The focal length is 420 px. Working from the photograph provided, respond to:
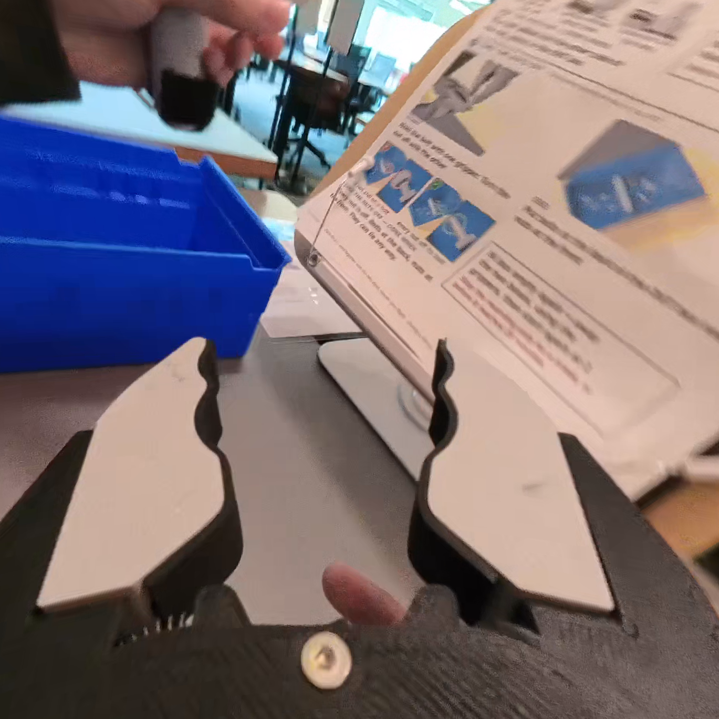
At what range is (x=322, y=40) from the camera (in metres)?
2.707

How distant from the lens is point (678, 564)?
69 mm

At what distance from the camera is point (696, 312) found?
20.5cm

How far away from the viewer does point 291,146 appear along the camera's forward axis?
149.88 inches

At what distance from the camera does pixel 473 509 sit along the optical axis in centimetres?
7.5

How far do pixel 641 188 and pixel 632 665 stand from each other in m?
0.242

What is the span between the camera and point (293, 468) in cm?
29.3

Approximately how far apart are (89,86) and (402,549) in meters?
0.877

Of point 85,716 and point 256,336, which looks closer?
point 85,716

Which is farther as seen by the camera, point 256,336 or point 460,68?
point 256,336

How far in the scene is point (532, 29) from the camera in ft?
0.966

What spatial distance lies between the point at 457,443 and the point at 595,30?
309 millimetres

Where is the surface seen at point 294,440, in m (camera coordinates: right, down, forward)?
(-0.051, 0.061, 0.314)

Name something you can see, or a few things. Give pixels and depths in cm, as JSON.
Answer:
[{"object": "sheet", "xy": [585, 188], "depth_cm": 24.6}, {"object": "blue plastic bin", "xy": [40, 253], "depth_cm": 22.5}]

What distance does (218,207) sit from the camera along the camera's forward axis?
40.7cm

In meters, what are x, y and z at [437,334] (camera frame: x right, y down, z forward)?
(0.044, -0.014, 0.256)

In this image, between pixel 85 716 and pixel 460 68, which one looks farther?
pixel 460 68

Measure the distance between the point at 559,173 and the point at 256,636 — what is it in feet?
0.913
